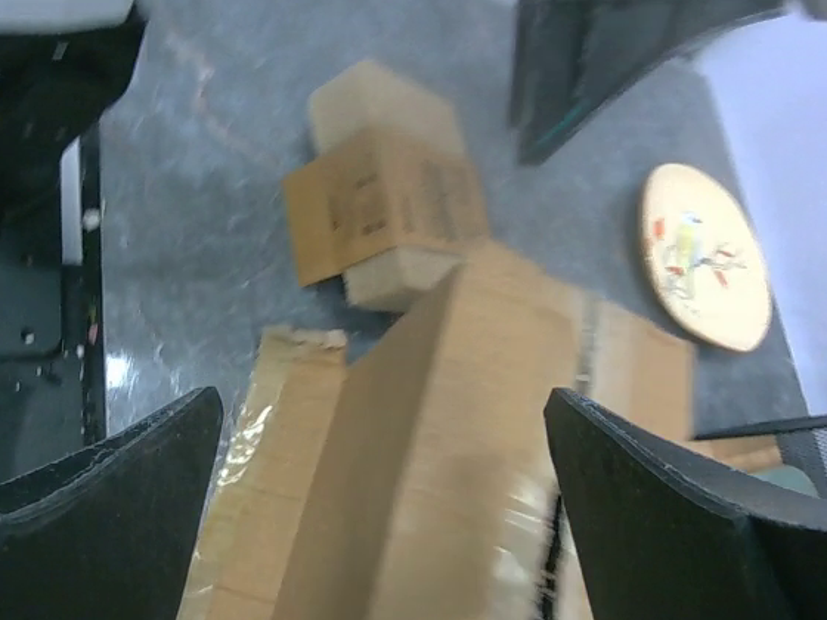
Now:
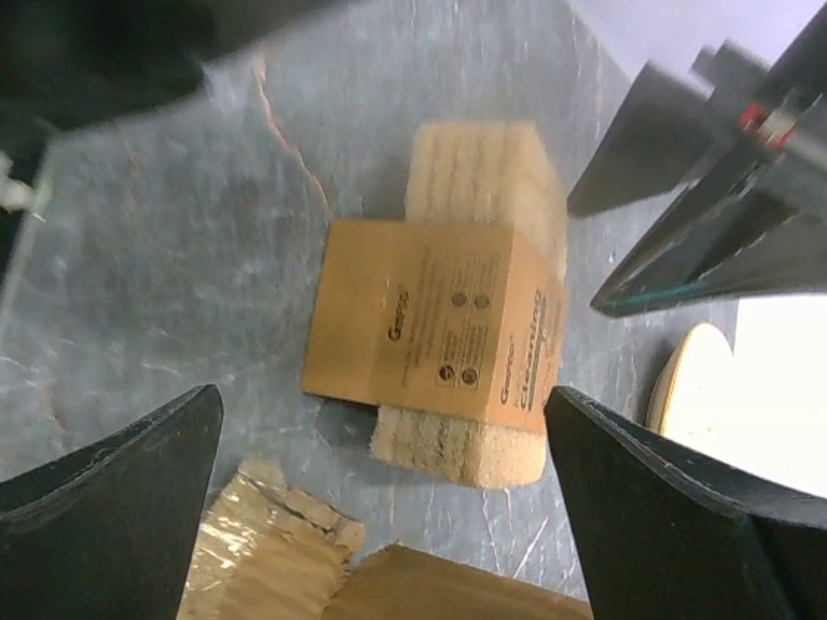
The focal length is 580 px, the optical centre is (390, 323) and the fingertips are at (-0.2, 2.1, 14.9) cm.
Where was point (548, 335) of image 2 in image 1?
[454, 192]
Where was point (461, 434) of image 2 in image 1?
[386, 262]
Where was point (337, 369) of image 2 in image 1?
[316, 263]
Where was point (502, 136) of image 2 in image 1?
[350, 76]
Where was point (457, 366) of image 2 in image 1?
[372, 223]
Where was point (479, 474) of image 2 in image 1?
[404, 279]
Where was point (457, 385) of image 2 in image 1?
[375, 233]
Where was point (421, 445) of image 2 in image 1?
[369, 281]
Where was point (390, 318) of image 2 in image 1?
[331, 217]
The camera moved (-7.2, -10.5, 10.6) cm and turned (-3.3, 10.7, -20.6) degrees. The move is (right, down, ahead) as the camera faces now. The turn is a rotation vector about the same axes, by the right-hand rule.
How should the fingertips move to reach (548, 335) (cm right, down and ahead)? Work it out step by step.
In image 1: (454, 192)
Lens distortion: small
Corrected for the turn = (454, 192) rotated by (3.3, -10.7, 20.6) degrees = (396, 170)
Parallax in y = 170 - 335 = -165 px
Pixels from centre = 170 - 323 = -153 px
Depth = (focal length × move down - pixels from centre × move ahead) / parallax = (580 × (-10.5) - (-153) × 10.6) / (-165) = (-6090 - (-1621.8)) / (-165) = -4468.2 / (-165) = 27.1 cm
Right of the camera = (x - centre x) × depth / focal length = (548 - 390) × 27.1 / 580 = 7.4 cm
Down from the camera = (y - centre y) × depth / focal length = (335 - 323) × 27.1 / 580 = 0.6 cm
Offset = (right, down, depth) - fingertips = (7.4, 0.6, 27.1) - (-0.2, 2.1, 14.9) = (7.6, -1.5, 12.2) cm
Between the fingers? no
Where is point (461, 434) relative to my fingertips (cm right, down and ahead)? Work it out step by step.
In image 1: (386, 262)
Lens distortion: small
Corrected for the turn = (386, 262) rotated by (3.3, -10.7, 20.6) degrees = (307, 210)
Parallax in y = 210 - 434 = -224 px
Pixels from centre = 210 - 323 = -113 px
Depth = (focal length × move down - pixels from centre × move ahead) / parallax = (580 × (-10.5) - (-113) × 10.6) / (-224) = (-6090 - (-1197.8)) / (-224) = -4892.2 / (-224) = 21.8 cm
Right of the camera = (x - centre x) × depth / focal length = (461 - 390) × 21.8 / 580 = 2.7 cm
Down from the camera = (y - centre y) × depth / focal length = (434 - 323) × 21.8 / 580 = 4.2 cm
Offset = (right, down, depth) - fingertips = (2.7, 4.2, 21.8) - (-0.2, 2.1, 14.9) = (2.9, 2.1, 6.9) cm
Between the fingers? no
